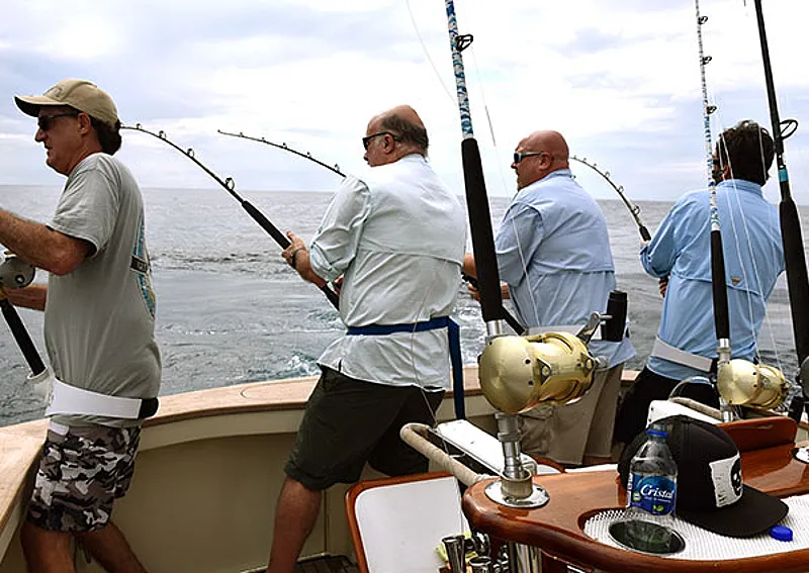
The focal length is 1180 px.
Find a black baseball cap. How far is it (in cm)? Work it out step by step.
Location: (711, 480)
Endpoints: (642, 432), (766, 531)
Span in the image = √((766 − 642)² + (531 − 432)²) = 159 px
Physical span ≈ 28.0 cm
Depth = focal length × physical span ÷ span in the image = 1180 × 28.0 ÷ 159 = 207.8 cm
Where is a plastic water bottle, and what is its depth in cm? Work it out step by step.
Location: (651, 495)
Endpoints: (649, 552), (654, 426)
Span in the image = √((654 − 649)² + (552 − 426)²) = 126 px
Physical span ≈ 21.5 cm
Depth = focal length × physical span ÷ span in the image = 1180 × 21.5 ÷ 126 = 201.3 cm
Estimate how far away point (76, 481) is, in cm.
332.5
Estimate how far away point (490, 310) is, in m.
2.158
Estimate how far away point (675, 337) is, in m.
3.842
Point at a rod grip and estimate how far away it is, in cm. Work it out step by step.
Location: (481, 232)
Endpoints: (467, 137), (493, 319)
Span in the image = √((493 − 467)² + (319 − 137)²) = 184 px
Physical span ≈ 34.1 cm
Depth = focal length × physical span ÷ span in the image = 1180 × 34.1 ÷ 184 = 218.7 cm
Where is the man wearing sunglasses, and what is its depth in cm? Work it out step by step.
Location: (561, 292)
Endpoints: (537, 131), (582, 462)
Span in the image = √((582 − 537)² + (462 − 131)²) = 334 px
Physical span ≈ 118.0 cm
Depth = focal length × physical span ÷ span in the image = 1180 × 118.0 ÷ 334 = 416.9 cm
